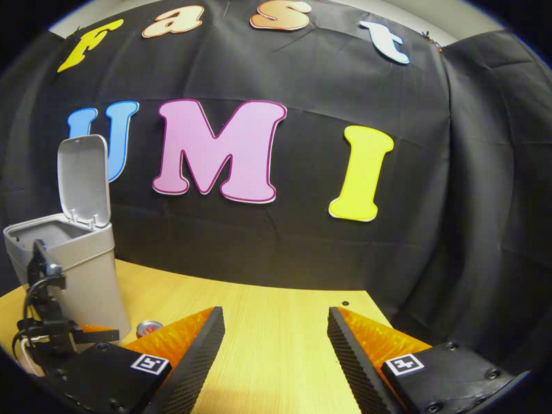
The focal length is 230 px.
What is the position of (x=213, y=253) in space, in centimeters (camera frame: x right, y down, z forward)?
(-18.3, 15.2, 60.9)

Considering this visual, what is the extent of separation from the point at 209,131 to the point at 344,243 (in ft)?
1.677

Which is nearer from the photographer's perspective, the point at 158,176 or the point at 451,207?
the point at 158,176

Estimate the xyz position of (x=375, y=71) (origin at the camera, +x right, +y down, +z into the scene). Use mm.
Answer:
(306, -476, 500)

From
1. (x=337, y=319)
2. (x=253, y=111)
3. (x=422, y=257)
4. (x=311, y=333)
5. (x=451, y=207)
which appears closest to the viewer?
(x=337, y=319)

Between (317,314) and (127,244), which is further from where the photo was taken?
(127,244)

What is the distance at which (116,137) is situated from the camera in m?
0.490

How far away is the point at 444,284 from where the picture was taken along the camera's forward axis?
564 mm

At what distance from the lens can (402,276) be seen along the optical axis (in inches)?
26.53

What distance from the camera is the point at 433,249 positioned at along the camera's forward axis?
65.3 cm

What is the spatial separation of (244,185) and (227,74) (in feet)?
1.173

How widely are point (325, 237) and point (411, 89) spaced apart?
24.78 inches

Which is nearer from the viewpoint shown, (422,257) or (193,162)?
(193,162)

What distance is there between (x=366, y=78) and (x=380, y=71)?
0.074 metres

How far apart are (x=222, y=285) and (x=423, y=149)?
807mm

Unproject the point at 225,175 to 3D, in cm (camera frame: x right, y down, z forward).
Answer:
(-12.8, -9.2, 54.0)

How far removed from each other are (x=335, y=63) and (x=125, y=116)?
63.0 centimetres

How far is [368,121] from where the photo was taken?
53.5cm

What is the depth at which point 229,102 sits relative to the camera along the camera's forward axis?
49.7 centimetres

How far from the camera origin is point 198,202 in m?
0.560

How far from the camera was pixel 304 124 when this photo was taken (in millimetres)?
524

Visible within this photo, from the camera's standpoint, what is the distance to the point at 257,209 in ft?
1.876

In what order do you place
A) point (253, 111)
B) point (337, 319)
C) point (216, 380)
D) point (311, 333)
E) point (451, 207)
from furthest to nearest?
point (451, 207)
point (253, 111)
point (311, 333)
point (216, 380)
point (337, 319)
